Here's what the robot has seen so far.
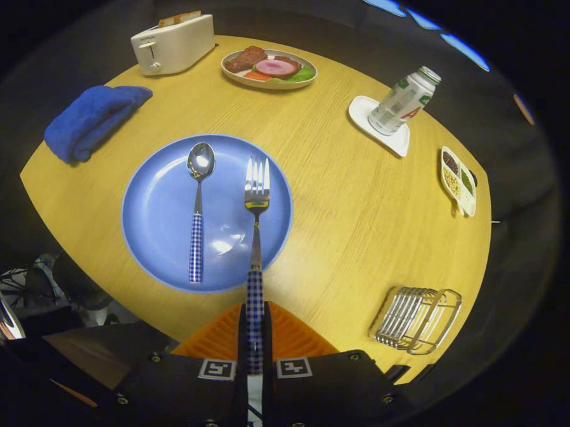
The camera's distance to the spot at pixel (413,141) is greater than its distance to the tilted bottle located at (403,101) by 124 millimetres.
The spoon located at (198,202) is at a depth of 231 millimetres.
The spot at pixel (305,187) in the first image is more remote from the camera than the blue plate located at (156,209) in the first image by 54 millimetres.
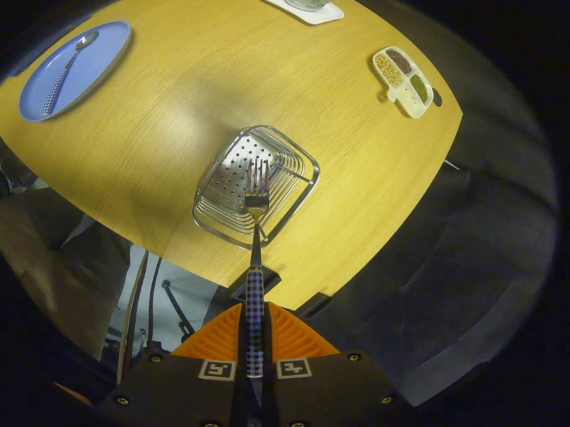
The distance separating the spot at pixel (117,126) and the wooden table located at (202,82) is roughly 119 millimetres.
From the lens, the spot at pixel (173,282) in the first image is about 186 millimetres away.
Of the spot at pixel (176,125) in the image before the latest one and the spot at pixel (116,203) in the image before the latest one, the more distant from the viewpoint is the spot at pixel (176,125) in the image before the latest one.
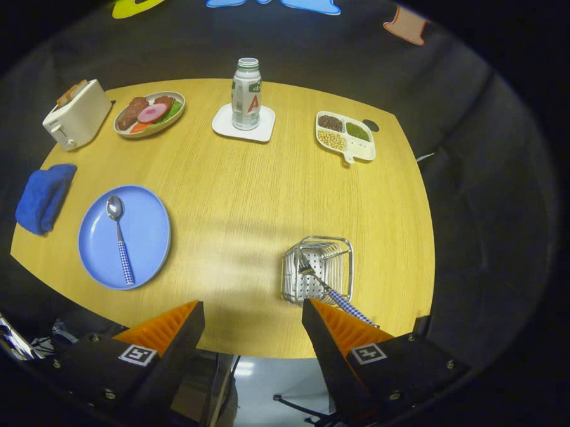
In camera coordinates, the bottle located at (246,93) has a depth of 312 millimetres.
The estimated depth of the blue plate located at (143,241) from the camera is 287 millimetres.
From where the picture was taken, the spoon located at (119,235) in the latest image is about 273 millimetres away.
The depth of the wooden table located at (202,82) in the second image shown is 181 millimetres.
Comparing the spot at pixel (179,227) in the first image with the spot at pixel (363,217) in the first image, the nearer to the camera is the spot at pixel (179,227) in the first image.
